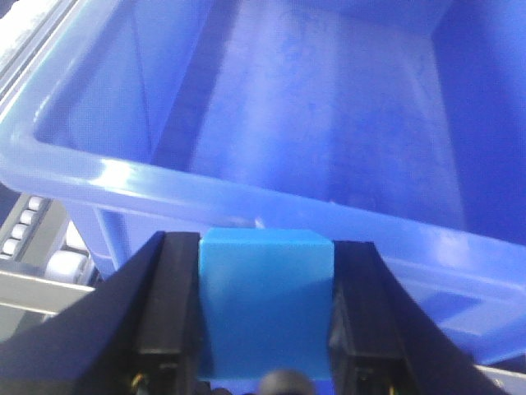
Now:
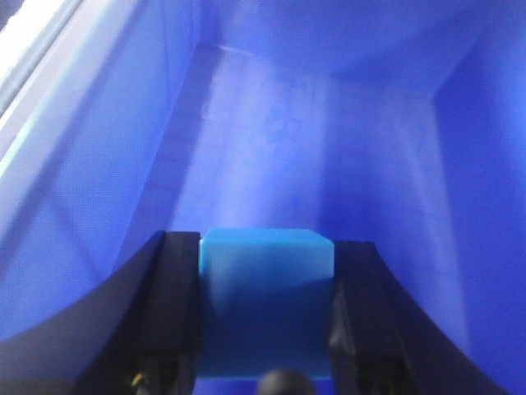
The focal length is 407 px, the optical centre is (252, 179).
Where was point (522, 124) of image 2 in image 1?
[509, 28]
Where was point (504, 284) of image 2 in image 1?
[493, 157]
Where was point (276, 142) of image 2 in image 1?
[293, 61]
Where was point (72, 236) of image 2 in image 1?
[138, 78]
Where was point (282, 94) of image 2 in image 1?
[297, 25]
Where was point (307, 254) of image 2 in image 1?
moved
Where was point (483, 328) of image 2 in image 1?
[476, 199]
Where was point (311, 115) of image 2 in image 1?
[323, 43]
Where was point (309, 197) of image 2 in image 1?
[323, 103]
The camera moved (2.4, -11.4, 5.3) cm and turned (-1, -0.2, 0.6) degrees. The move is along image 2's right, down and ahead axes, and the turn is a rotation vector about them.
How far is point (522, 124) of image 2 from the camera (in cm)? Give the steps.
Match in image 1: (509, 28)
Lens distortion: small
With the camera's turn undone = (509, 28) rotated by (1, 0.2, -0.6) degrees = (511, 17)
Disparity in y = 17 - 124 = -107 px
Pixels from centre = 17 - 179 = -162 px
Depth = (focal length * move down - pixels from centre * move ahead) / disparity = (407 * (-11.4) - (-162) * 5.3) / (-107) = (-4639.8 - (-858.6)) / (-107) = -3781.2 / (-107) = 35.3 cm
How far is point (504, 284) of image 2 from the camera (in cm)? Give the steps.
Match in image 1: (493, 157)
Lens distortion: small
With the camera's turn undone = (493, 157) rotated by (1, 0.2, -0.6) degrees = (495, 147)
Disparity in y = 147 - 284 = -137 px
Pixels from centre = 147 - 179 = -32 px
Depth = (focal length * move down - pixels from centre * move ahead) / disparity = (407 * (-11.4) - (-32) * 5.3) / (-137) = (-4639.8 - (-169.6)) / (-137) = -4470.2 / (-137) = 32.6 cm
